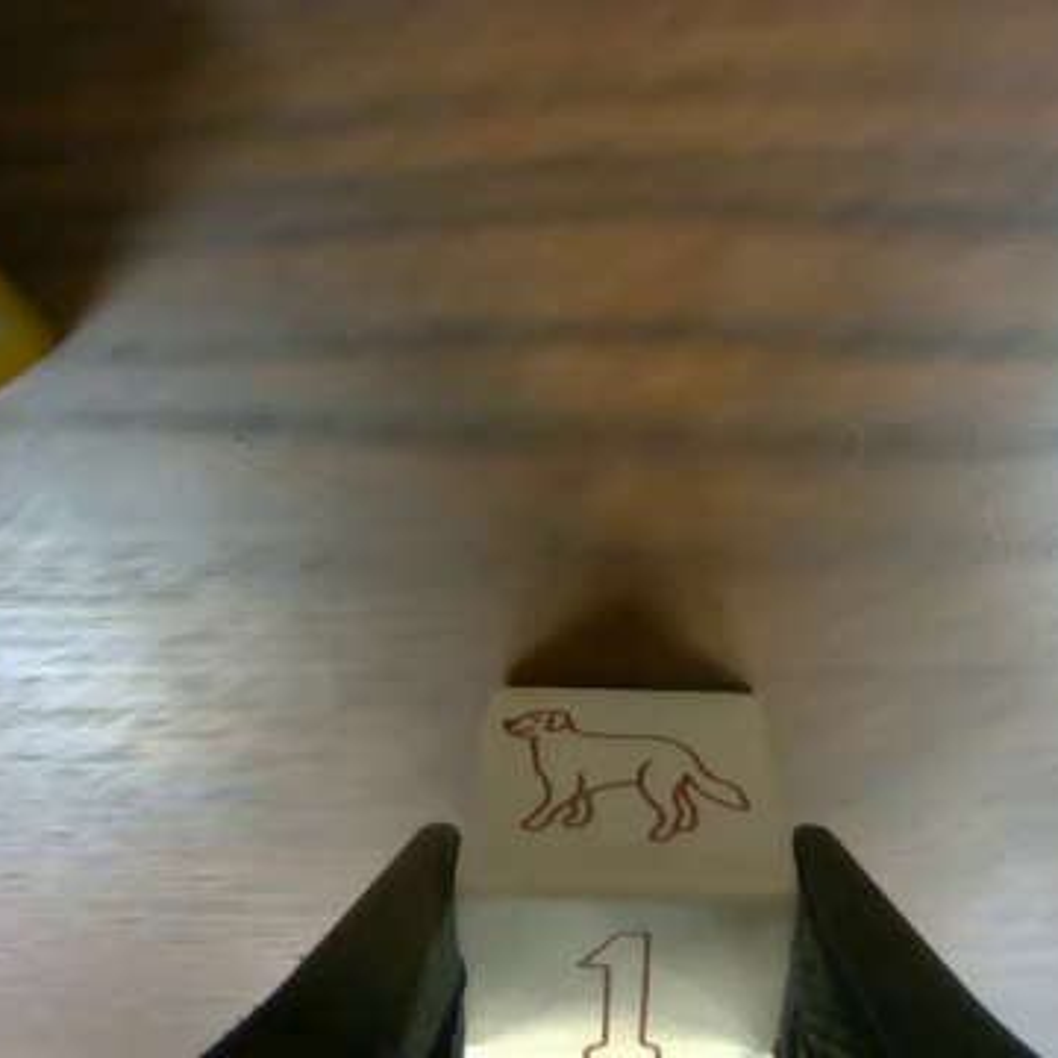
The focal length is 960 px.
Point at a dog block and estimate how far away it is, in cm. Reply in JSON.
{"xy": [624, 856], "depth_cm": 8.3}
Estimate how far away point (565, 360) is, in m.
0.089
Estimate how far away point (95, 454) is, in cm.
9.6
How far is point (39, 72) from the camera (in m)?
0.078
